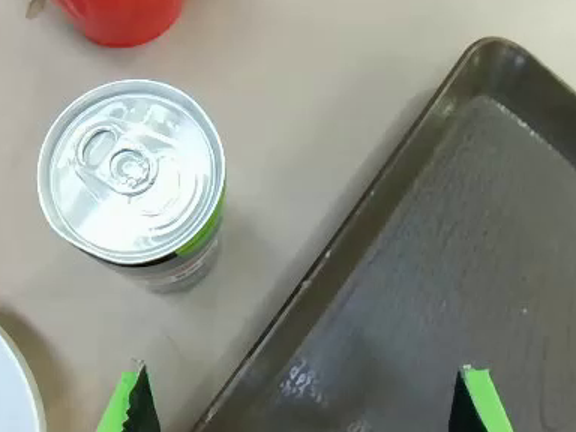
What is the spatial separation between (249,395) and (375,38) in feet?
0.639

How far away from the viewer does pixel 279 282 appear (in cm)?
25.2

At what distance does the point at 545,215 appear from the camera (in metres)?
0.273

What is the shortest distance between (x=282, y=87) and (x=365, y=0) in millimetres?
74

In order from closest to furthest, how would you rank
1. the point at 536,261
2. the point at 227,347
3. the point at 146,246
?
the point at 146,246
the point at 227,347
the point at 536,261

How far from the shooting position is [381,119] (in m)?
0.274

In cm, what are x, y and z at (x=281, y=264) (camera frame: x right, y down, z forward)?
(-0.3, 2.3, 25.4)

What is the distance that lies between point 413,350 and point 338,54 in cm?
15.6

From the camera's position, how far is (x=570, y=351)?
0.261 meters

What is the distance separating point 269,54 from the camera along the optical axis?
0.897ft

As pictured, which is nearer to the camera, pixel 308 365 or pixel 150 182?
pixel 150 182

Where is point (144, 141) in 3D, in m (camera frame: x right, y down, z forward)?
(-0.038, -0.020, 0.140)

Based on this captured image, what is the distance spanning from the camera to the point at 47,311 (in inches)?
9.31

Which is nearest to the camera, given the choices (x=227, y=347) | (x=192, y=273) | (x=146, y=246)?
(x=146, y=246)

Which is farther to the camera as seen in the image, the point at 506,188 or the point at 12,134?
the point at 506,188

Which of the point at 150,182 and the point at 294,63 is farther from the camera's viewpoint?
the point at 294,63

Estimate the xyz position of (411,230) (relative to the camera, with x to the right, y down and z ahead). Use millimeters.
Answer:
(61, 7, 262)

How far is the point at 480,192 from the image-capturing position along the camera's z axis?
0.271 m

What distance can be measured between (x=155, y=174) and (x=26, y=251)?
13.9 centimetres

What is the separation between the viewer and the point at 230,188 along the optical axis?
0.847ft

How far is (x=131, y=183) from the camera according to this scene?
13.7 centimetres

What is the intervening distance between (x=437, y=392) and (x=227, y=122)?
16.8 cm

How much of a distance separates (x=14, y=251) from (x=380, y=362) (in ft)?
0.602
